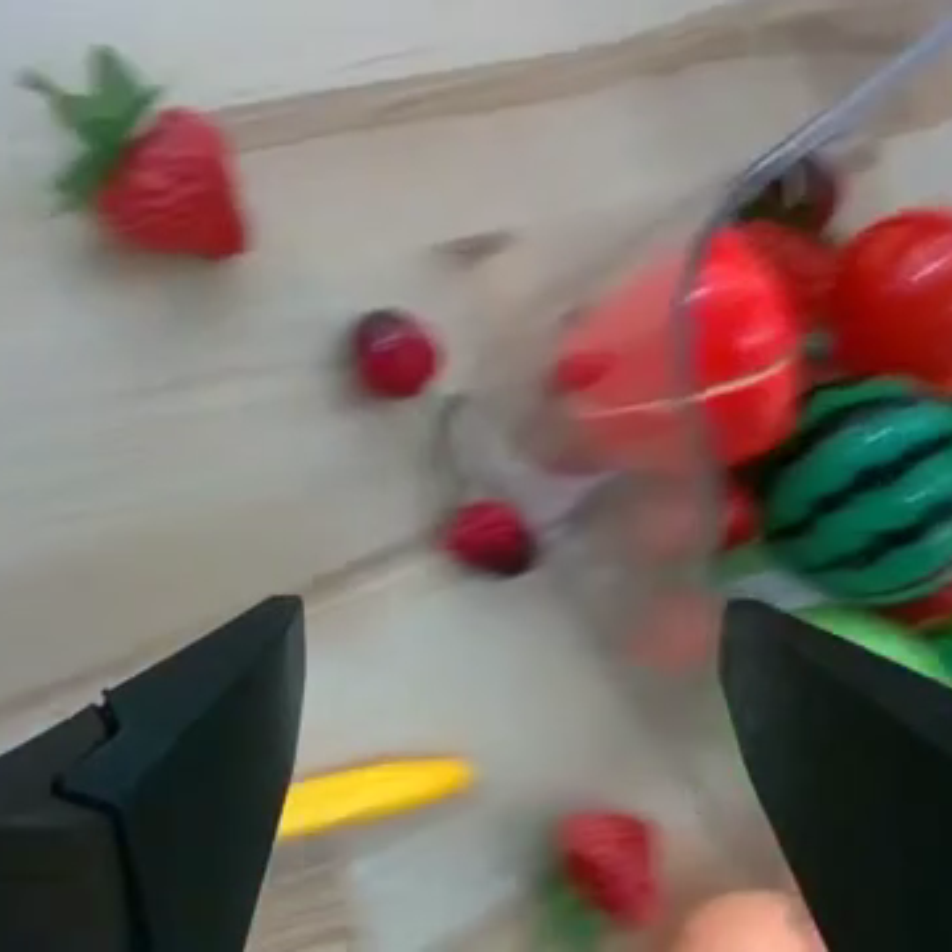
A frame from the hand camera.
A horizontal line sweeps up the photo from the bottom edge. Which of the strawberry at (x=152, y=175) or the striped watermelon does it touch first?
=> the striped watermelon
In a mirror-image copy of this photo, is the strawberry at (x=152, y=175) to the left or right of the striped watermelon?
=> right
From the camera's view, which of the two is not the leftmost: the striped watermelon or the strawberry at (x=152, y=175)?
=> the striped watermelon
